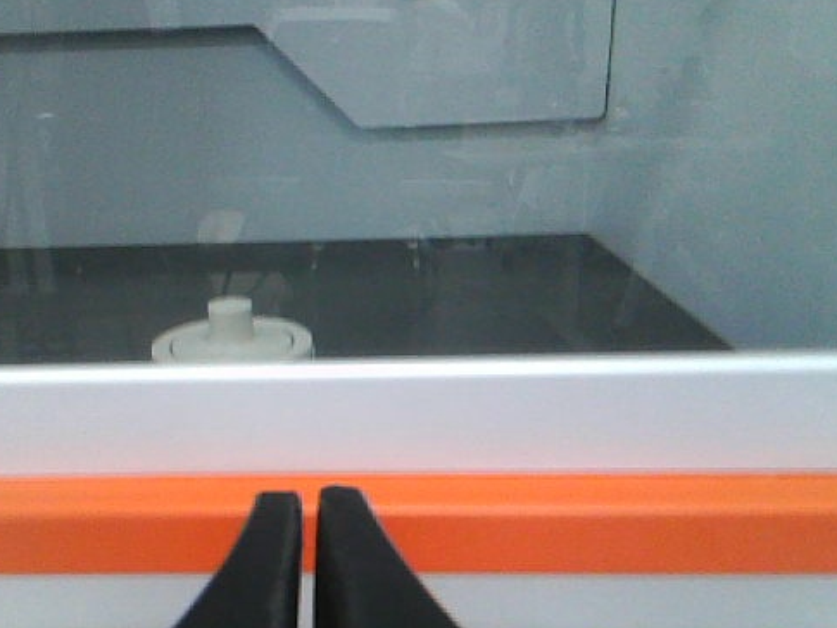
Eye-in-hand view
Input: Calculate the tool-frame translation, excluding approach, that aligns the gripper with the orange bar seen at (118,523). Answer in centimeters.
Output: To line the gripper up with the orange bar seen at (118,523) in its own frame, it should move 6.0 centimeters left and 7.9 centimeters down.
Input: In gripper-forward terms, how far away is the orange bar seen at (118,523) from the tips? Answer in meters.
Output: That'd be 0.129 meters.
